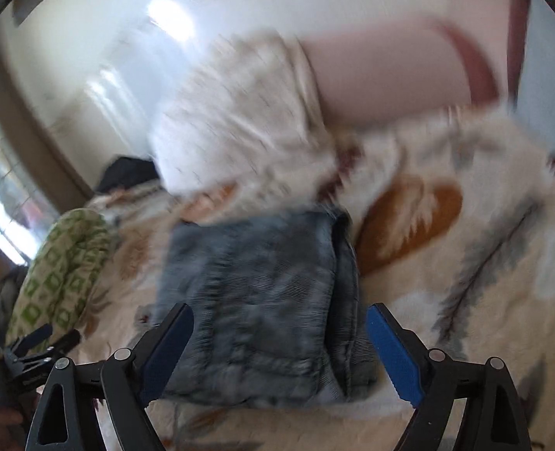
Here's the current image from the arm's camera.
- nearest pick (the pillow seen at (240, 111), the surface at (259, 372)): The surface at (259, 372).
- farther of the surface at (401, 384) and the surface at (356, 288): The surface at (356, 288).
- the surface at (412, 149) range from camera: 32.8 cm.
